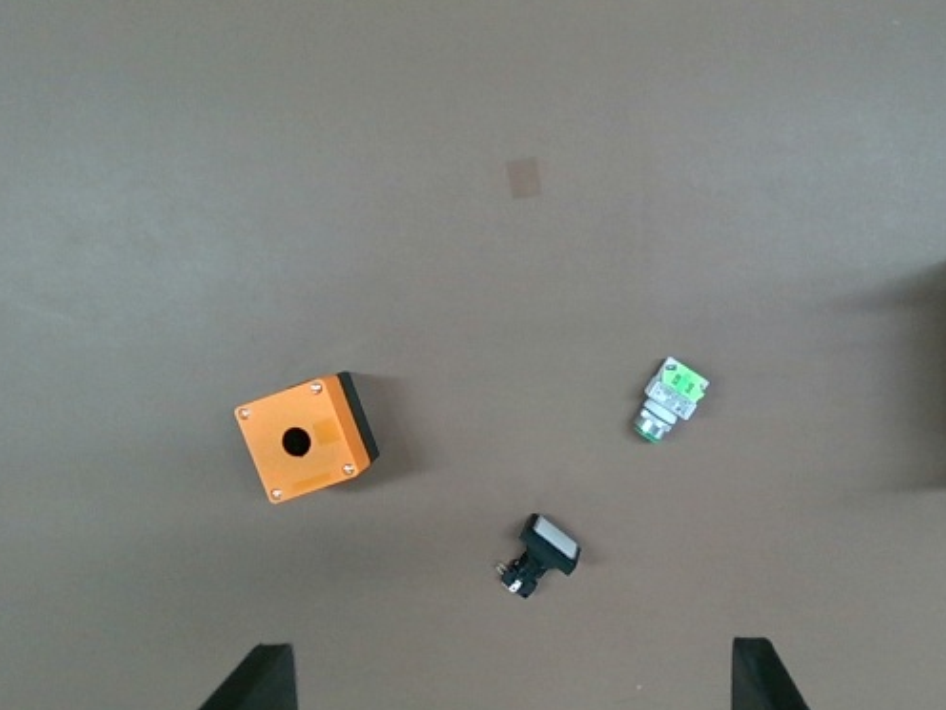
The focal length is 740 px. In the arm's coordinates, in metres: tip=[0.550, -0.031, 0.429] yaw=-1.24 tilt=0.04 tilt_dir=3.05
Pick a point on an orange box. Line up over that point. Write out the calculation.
Orange box: pixel (302, 439)
Going straight down, the gripper lands at: (560, 390)
Gap right in the picture ~ -0.190 m
Gap up in the picture ~ -0.026 m
Picture right, in the arm's axes = (cos(yaw), sin(yaw)) = (cos(-1.24), sin(-1.24)) = (0.325, -0.946)
Picture up, in the arm's axes = (-sin(yaw), cos(yaw)) = (0.946, 0.325)
Move = gap right * picture right + gap up * picture up = -0.190 * (0.325, -0.946) + (-0.026) * (0.946, 0.325) = (-0.086, 0.171) m
Goal = tip + move = (0.550, -0.031) + (-0.086, 0.171) = (0.464, 0.140) m
Length of the move = sqrt((-0.086)**2 + 0.171**2) = 0.191 m
Lined up before the move (within 0.02 m)? 0.191 >= 0.02, so no
